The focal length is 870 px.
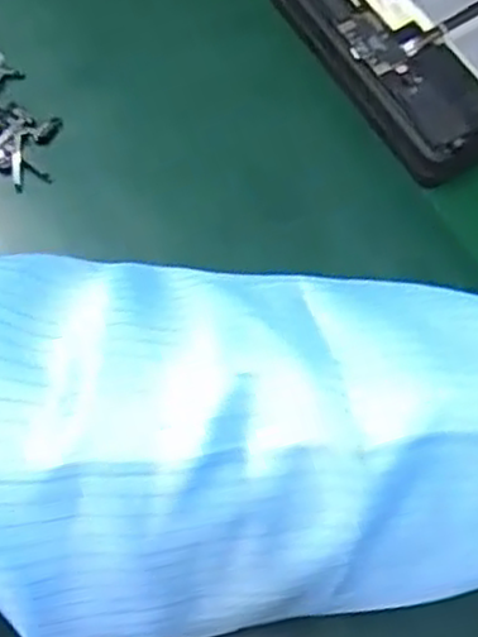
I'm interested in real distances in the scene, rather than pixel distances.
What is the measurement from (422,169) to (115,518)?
310mm

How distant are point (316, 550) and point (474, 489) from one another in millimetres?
46

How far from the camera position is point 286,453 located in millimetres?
225

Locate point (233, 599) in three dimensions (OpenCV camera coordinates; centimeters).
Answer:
(-0.2, 7.7, 23.9)

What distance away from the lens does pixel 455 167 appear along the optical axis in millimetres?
467

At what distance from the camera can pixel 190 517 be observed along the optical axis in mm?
217

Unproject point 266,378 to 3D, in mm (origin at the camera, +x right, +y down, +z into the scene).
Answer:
(7, 16, 231)

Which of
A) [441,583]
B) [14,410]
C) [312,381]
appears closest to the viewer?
[14,410]

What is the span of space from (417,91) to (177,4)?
0.137 metres

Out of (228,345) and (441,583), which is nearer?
(228,345)

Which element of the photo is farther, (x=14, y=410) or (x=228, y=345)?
(x=228, y=345)

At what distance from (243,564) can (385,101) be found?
0.302 meters

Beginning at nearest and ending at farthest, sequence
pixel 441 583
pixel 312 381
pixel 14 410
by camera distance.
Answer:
1. pixel 14 410
2. pixel 312 381
3. pixel 441 583

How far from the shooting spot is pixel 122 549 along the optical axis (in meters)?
0.213

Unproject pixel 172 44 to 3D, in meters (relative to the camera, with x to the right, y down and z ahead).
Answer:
(-0.037, -0.149, 0.476)

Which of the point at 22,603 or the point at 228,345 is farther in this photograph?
the point at 228,345

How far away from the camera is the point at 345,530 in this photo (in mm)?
235

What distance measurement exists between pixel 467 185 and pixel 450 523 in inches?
10.42

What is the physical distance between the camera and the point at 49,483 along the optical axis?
0.200 meters

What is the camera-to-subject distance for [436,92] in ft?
1.515

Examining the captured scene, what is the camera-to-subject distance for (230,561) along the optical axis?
0.753 ft

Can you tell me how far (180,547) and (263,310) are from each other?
0.070m

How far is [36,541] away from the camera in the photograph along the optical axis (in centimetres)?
20.4
